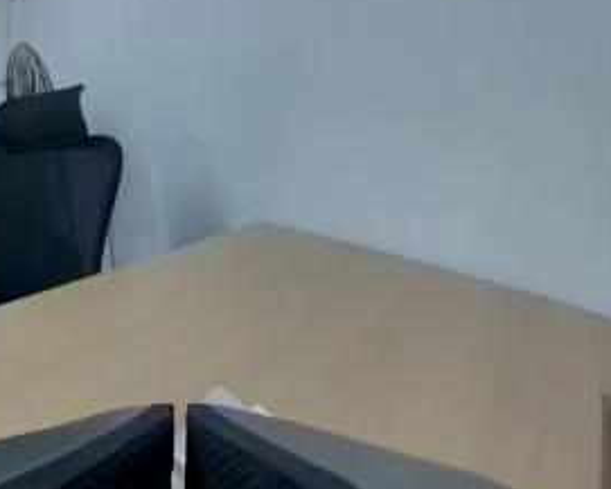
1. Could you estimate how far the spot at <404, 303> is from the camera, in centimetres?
58.9 cm
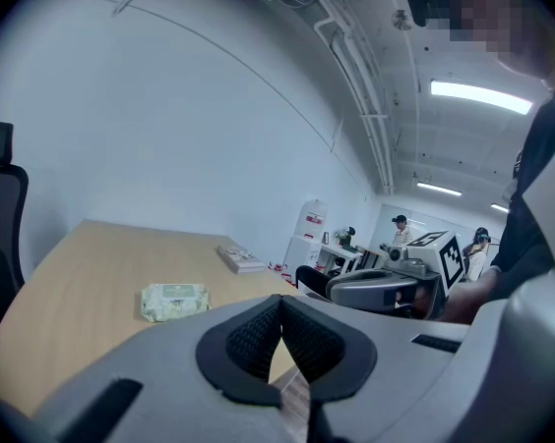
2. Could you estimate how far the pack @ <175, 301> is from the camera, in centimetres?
30.5 cm
